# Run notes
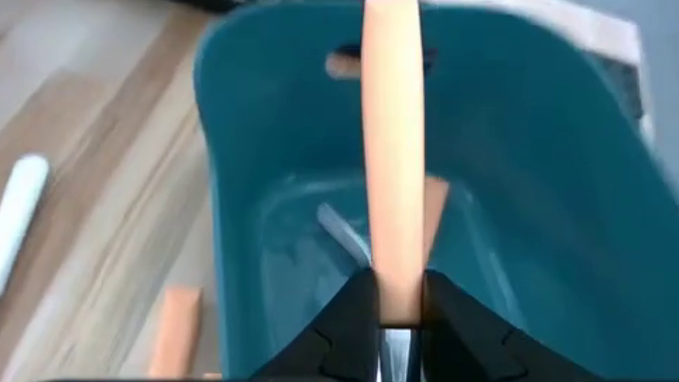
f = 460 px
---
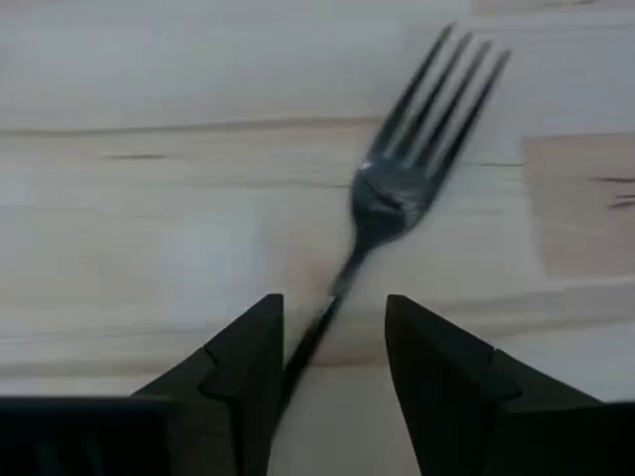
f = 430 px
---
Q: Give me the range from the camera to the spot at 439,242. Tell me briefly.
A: Somewhere near 0.118 m.
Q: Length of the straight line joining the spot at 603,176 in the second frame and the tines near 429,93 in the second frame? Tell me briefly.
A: Around 0.054 m, point to point.
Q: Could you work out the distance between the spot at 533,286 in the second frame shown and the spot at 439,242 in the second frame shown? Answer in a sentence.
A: It's about 0.027 m.
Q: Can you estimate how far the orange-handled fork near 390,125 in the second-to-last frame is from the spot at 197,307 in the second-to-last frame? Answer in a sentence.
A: The distance is about 0.181 m.
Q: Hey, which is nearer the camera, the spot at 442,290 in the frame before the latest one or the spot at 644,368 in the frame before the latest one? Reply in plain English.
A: Going with the spot at 442,290 in the frame before the latest one.
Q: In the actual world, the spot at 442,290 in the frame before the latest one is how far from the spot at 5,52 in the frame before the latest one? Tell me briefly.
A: Approximately 0.349 m.
